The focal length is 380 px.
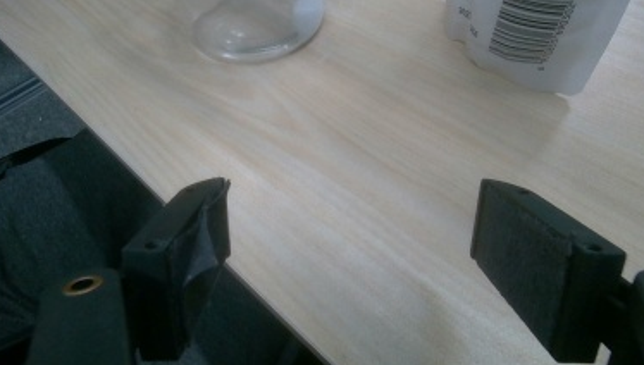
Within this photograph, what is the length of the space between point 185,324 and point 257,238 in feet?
0.24

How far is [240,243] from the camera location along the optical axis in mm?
142

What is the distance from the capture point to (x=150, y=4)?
238 mm

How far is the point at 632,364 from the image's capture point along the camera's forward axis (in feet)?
0.20

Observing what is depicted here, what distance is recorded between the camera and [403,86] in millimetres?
183

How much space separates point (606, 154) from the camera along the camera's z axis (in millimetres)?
156

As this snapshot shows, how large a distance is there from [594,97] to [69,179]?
337 mm

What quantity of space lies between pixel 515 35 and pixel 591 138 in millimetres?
55

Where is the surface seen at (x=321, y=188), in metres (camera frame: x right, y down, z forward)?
(0.000, 0.002, 0.154)

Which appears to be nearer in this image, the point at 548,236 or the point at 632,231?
the point at 548,236

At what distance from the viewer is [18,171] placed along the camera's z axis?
0.938 ft

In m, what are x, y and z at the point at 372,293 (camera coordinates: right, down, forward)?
(0.017, 0.038, 0.129)

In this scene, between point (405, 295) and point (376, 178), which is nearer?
point (405, 295)

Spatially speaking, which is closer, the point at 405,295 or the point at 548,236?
the point at 548,236

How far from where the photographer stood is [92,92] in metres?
0.19

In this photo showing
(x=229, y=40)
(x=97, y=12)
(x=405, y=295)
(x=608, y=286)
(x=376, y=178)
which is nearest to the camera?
(x=608, y=286)

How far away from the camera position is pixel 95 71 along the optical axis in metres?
0.20

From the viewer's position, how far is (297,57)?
0.656 ft

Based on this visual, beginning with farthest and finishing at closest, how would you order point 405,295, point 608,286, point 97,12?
1. point 97,12
2. point 405,295
3. point 608,286

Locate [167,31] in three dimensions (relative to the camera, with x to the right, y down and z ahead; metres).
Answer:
(-0.092, -0.090, 0.220)

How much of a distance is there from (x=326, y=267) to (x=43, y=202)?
24.6cm

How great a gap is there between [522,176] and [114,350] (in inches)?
5.98

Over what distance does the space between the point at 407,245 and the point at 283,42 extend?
5.24 inches
